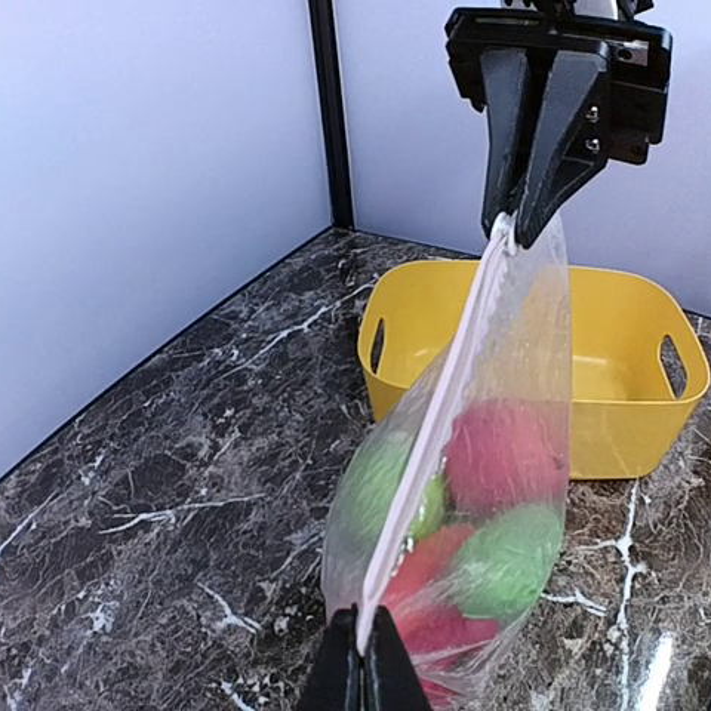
Please estimate how far the zipper lies ahead of the gripper tips along its pointing axis. Tell me briefly.
=> That'd be 34 mm.
Operator check: the yellow tub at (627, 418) left or right of TCP? Tell me briefly.
=> Looks like right.
Where does the zipper lie vertically with respect to the gripper's line of approach, according to the wrist camera? Tell me briefly.
=> About 25 mm up.
Would the gripper still be short of the yellow tub after advancing 120 mm in the direction it points? Write 1 for yes and 0 for no.
=> 1
Left or right of the claw is the zipper? Tell me briefly.
=> I'd say right.
